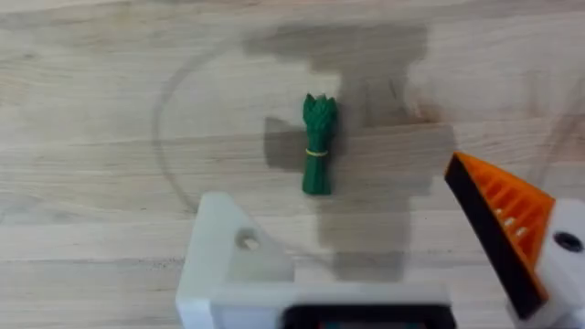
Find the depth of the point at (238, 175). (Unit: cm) 35.6 centimeters
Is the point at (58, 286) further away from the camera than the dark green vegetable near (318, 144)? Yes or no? Yes
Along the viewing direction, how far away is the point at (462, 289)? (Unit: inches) 13.8 inches
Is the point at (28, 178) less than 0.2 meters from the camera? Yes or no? No
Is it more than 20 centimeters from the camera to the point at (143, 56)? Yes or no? Yes
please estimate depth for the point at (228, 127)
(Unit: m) 0.351 meters
